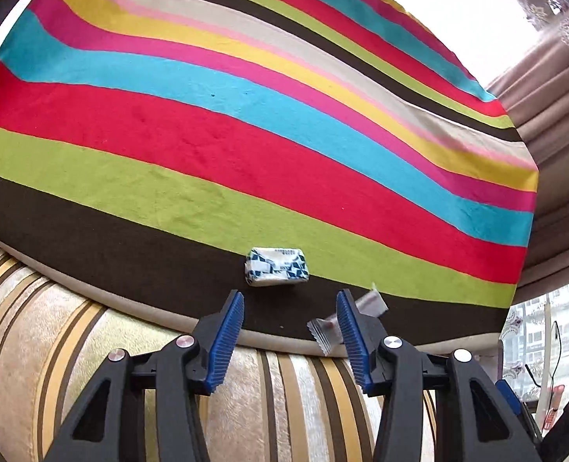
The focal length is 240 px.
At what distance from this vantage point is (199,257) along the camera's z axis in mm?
137

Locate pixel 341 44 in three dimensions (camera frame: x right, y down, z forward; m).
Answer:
(0.097, -0.332, 0.323)

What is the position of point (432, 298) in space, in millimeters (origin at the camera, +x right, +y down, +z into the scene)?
(154, 70, 211)

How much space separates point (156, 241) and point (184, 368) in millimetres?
88

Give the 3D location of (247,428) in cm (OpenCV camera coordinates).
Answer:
(-1.8, 9.2, 8.4)

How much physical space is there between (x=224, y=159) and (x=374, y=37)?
0.452 meters

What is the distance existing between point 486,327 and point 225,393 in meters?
0.384

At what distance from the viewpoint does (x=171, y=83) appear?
0.173 metres

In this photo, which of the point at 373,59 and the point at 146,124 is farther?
the point at 373,59

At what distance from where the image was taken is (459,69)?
1.241 feet

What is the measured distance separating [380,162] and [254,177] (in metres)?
0.156

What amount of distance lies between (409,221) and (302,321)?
6.55 inches

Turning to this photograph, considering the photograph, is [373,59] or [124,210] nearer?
[124,210]

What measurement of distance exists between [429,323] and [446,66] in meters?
0.581

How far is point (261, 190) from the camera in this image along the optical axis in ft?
0.562

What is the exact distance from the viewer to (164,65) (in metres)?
0.178

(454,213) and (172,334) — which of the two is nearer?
(172,334)

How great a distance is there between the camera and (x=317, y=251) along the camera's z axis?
0.566 ft

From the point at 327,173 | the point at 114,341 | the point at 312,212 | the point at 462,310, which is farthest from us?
the point at 462,310

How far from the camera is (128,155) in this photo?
138mm

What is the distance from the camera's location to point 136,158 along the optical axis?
0.461 feet

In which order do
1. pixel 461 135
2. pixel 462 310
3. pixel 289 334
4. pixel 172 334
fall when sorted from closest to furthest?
pixel 172 334
pixel 289 334
pixel 462 310
pixel 461 135

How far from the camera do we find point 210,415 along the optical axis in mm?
83
